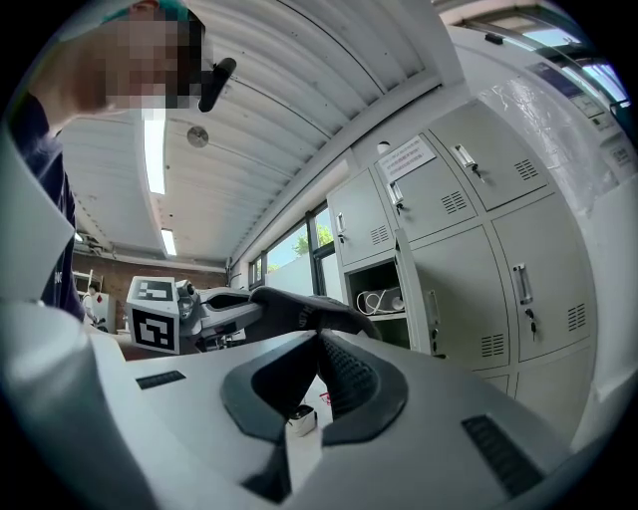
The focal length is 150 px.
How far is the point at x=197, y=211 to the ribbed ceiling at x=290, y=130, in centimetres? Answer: 207.9 centimetres.
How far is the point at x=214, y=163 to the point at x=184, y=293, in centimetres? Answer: 207.2 centimetres.
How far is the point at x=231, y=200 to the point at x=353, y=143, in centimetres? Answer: 194.1 centimetres.
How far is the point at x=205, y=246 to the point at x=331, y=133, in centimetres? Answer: 371.2 centimetres.
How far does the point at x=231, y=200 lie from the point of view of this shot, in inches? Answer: 83.8 inches.
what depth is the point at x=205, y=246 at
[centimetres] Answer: 327.7 centimetres.
